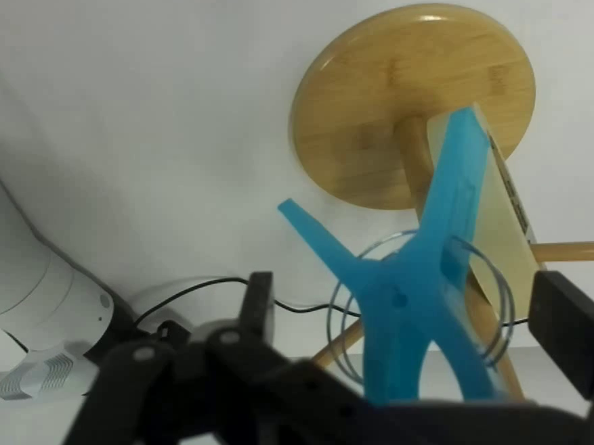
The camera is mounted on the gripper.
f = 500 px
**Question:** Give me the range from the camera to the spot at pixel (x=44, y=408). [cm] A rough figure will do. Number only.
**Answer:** 60

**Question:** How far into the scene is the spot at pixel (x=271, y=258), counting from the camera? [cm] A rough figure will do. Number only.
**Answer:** 46

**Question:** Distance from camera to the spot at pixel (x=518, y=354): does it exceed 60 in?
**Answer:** No.

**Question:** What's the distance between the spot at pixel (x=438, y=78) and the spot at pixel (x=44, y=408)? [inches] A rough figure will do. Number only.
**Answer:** 23

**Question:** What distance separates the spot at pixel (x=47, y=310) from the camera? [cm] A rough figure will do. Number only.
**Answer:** 41

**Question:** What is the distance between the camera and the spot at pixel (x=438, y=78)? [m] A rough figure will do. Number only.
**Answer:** 0.31

